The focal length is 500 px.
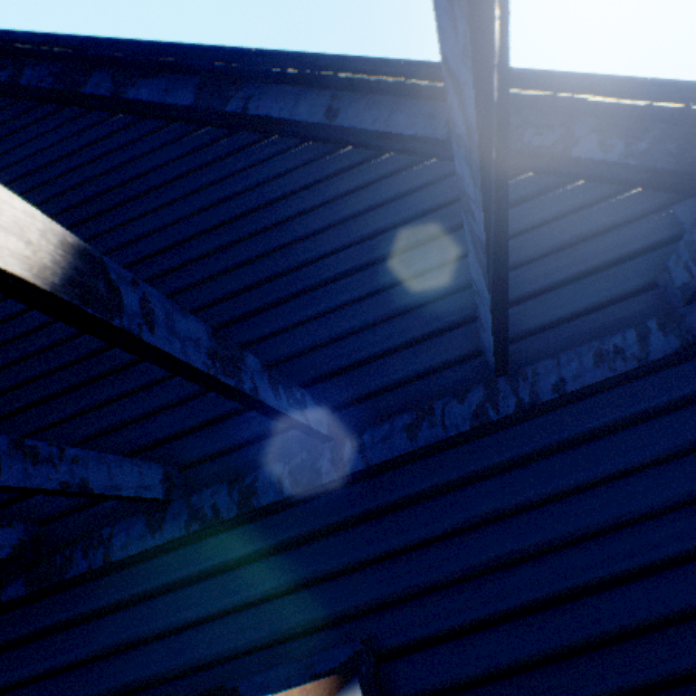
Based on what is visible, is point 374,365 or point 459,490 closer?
point 459,490

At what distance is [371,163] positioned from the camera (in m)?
2.73

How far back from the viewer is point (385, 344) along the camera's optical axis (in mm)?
2347

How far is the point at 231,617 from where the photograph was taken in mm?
2144

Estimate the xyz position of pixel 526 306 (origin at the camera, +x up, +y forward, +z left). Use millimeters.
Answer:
(192, 2206, -814)

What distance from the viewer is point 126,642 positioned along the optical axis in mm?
2244

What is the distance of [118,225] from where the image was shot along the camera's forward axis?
3133 mm

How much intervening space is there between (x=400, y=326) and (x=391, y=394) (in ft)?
1.10

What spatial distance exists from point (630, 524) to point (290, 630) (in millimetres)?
1399

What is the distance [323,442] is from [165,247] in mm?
1587

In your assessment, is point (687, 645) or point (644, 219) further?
point (644, 219)

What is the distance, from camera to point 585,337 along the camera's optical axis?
208 cm

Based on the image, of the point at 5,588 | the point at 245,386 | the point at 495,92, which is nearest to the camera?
the point at 495,92

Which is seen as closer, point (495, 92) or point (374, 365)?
point (495, 92)

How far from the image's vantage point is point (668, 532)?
1.77m

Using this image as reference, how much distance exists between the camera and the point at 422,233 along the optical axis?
2487mm

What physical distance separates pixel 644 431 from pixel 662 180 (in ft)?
3.24

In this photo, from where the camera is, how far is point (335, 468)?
216 cm

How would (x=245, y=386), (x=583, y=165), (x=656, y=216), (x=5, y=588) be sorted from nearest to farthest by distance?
(x=245, y=386)
(x=583, y=165)
(x=656, y=216)
(x=5, y=588)

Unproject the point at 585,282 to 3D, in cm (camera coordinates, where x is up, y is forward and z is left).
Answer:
(29, 216, -107)

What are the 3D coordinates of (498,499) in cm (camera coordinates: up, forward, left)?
(-61, 198, -61)

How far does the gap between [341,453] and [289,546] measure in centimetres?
46

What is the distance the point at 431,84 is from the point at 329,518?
195 cm
